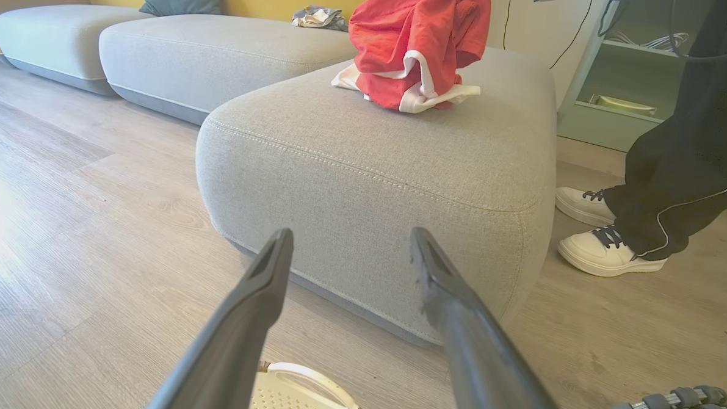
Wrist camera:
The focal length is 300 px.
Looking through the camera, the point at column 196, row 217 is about 0.774 m away.
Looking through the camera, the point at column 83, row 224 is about 0.723 m away.
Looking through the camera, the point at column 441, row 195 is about 0.342 m away.
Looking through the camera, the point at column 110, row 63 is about 1.182 m away.
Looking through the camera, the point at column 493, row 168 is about 0.360 m away.
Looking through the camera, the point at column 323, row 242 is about 0.433 m away.
